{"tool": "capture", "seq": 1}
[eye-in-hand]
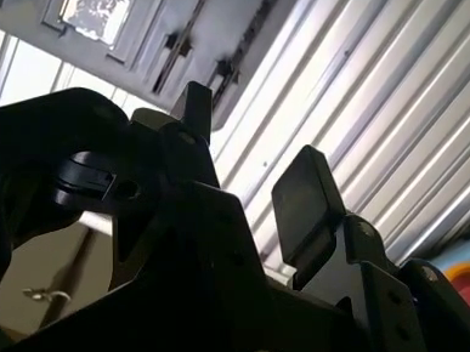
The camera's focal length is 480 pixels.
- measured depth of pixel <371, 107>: 33.2 cm.
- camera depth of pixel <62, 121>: 9.7 cm.
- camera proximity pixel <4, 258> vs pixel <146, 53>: Pixel <4, 258>.
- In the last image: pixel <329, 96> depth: 32.8 cm.
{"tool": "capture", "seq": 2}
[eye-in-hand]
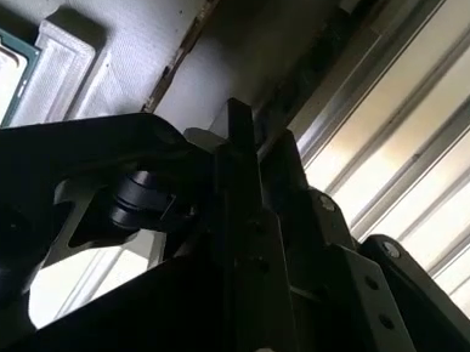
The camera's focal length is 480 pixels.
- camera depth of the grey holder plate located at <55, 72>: 14.5 cm.
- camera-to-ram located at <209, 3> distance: 14.5 cm.
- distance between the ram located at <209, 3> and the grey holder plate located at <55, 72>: 5.2 cm.
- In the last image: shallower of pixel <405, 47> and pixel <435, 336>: Pixel <435, 336>.
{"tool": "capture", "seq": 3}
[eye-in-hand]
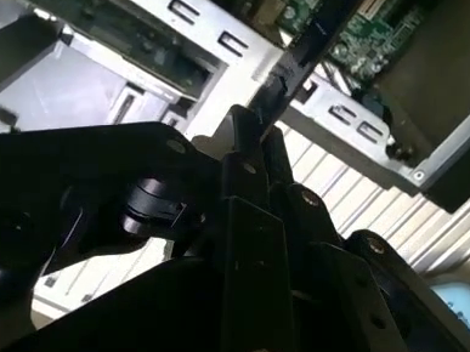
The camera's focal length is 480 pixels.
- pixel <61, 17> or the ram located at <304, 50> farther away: Pixel <61, 17>.
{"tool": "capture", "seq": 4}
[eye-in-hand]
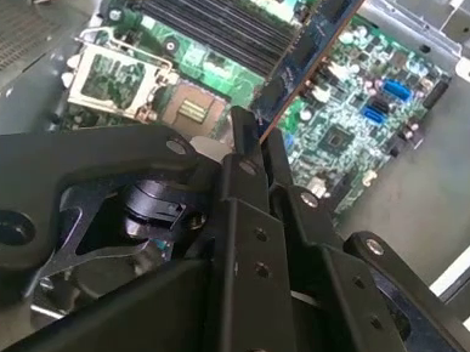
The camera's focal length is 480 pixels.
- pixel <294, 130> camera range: 37.3 cm.
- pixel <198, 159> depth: 12.2 cm.
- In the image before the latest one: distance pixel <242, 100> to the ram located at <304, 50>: 23.1 cm.
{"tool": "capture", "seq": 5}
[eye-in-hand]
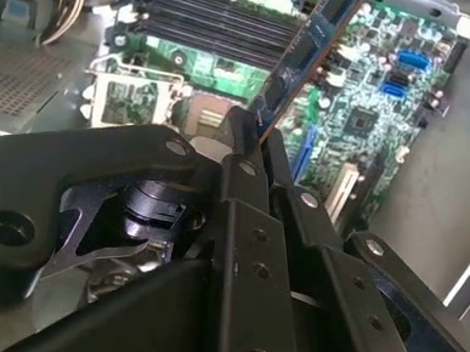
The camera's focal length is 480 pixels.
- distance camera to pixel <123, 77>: 32.9 cm.
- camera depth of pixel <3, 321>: 6.7 cm.
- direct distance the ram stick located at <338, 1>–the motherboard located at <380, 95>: 23.3 cm.
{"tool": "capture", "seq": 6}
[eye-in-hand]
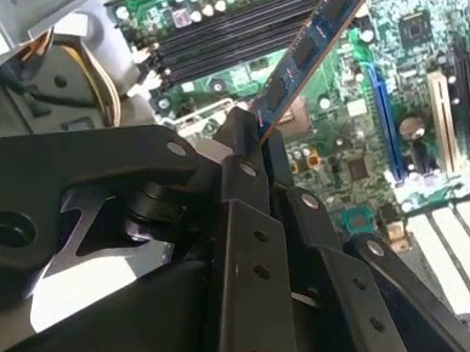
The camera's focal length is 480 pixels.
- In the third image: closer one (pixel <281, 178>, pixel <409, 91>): Pixel <281, 178>.
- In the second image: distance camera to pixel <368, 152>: 17.9 cm.
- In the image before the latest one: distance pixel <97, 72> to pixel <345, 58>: 17.0 cm.
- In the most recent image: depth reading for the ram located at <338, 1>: 14.1 cm.
